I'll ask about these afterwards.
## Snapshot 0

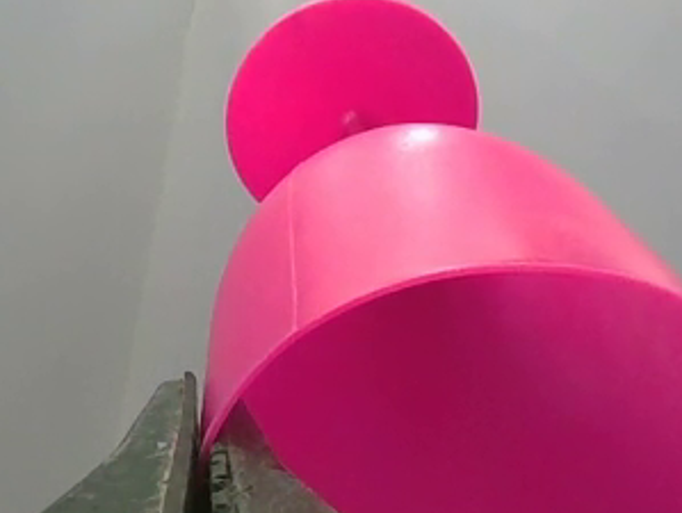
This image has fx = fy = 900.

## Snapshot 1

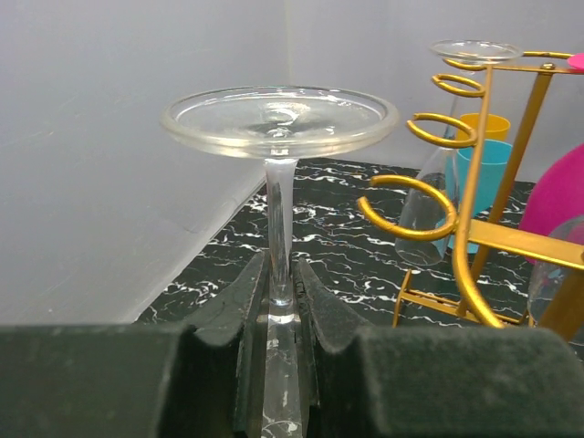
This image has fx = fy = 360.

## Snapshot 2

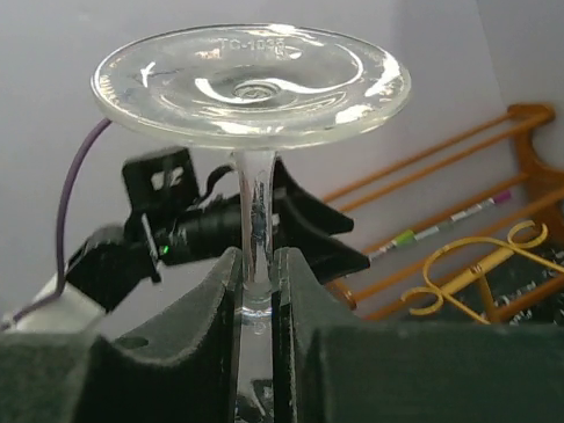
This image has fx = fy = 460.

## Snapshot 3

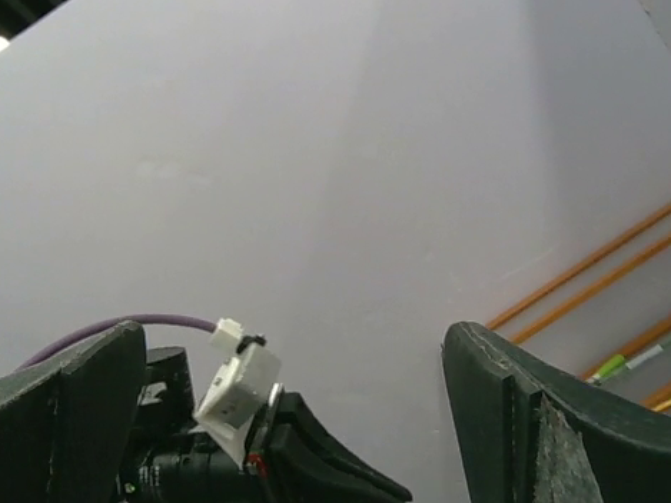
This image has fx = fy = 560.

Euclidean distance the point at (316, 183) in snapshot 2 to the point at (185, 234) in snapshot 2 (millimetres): 429
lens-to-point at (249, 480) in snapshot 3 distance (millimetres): 365
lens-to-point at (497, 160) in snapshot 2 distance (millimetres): 921
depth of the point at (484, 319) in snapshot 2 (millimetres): 801
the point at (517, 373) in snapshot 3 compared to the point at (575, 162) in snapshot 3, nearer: point at (517, 373) in snapshot 3
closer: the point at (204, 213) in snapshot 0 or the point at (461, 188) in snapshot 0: point at (461, 188) in snapshot 0
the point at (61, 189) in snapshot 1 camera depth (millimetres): 434
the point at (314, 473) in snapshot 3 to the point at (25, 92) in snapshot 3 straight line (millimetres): 609
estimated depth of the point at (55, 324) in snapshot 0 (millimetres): 969
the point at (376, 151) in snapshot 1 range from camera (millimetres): 891
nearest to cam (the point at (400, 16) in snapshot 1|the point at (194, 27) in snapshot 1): point at (194, 27) in snapshot 1
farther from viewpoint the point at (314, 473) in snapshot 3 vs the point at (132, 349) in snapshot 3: point at (314, 473) in snapshot 3
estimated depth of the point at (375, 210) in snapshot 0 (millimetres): 137
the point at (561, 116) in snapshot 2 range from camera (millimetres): 799
